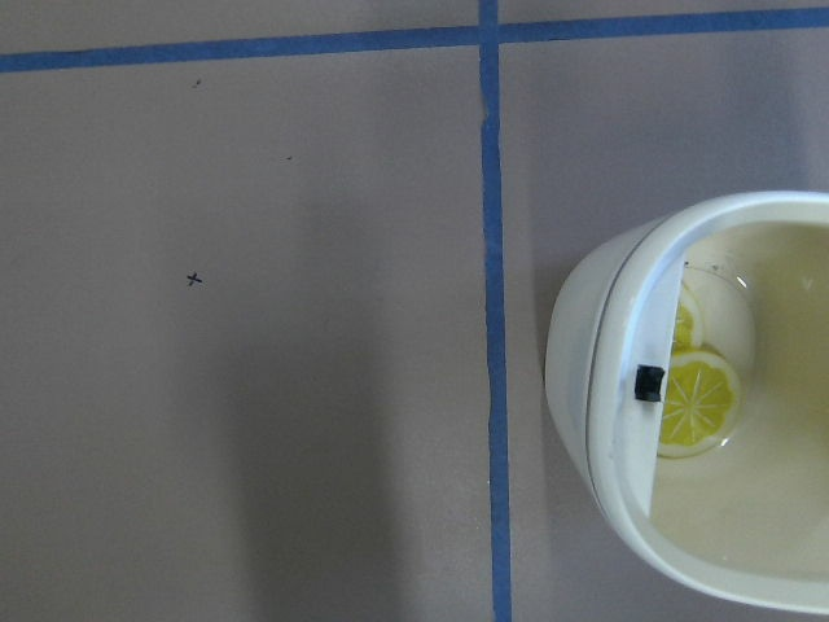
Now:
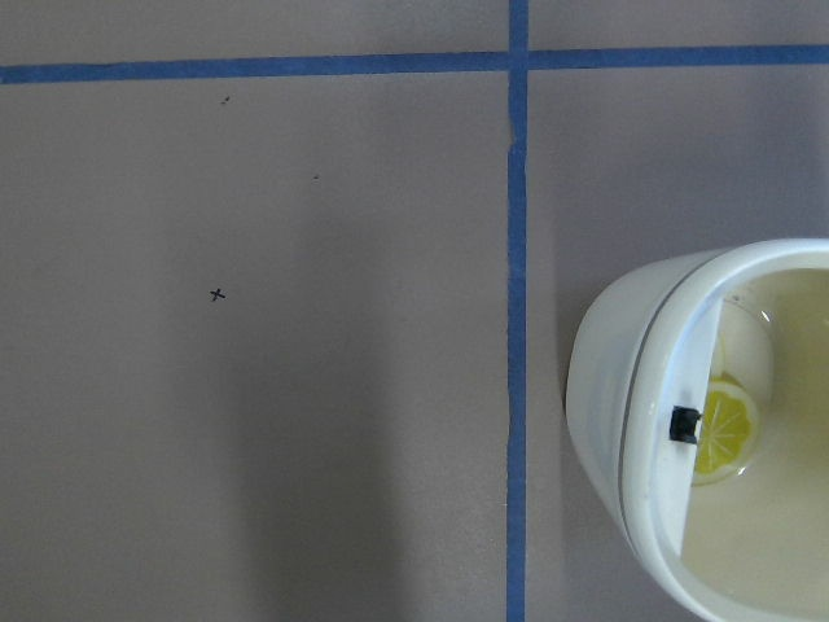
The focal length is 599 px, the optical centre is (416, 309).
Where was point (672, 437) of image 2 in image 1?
[638, 396]
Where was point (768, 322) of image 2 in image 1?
[747, 289]
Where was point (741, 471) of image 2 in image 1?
[725, 441]
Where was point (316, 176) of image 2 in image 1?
[289, 157]
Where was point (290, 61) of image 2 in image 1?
[260, 42]
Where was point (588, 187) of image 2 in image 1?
[563, 160]
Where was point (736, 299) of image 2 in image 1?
[715, 269]
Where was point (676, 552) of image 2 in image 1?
[645, 513]
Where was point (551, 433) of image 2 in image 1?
[532, 409]
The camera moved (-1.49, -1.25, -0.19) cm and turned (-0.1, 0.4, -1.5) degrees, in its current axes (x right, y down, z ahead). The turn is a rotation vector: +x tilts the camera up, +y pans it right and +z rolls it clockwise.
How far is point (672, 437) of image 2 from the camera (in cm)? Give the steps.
Match in image 1: (638, 396)
Lens distortion: small
Corrected for the turn = (638, 396) rotated by (0.1, -0.4, 1.5) degrees = (631, 400)
Shift in x = 631 - 672 = -41 px
Pixels from centre = 631 - 416 = 215 px
Depth = (focal length · move right - pixels from centre · move ahead) / shift = (599 · (-1.49) - 215 · (-0.19)) / (-41) = (-892.51 - (-40.85)) / (-41) = -851.66 / (-41) = 20.8 cm
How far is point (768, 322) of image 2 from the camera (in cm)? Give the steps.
Match in image 1: (747, 289)
Lens distortion: small
Corrected for the turn = (747, 289) rotated by (0.1, -0.4, 1.5) degrees = (742, 297)
Shift in x = 742 - 768 = -26 px
Pixels from centre = 742 - 416 = 326 px
Depth = (focal length · move right - pixels from centre · move ahead) / shift = (599 · (-1.49) - 326 · (-0.19)) / (-26) = (-892.51 - (-61.94)) / (-26) = -830.57 / (-26) = 31.9 cm
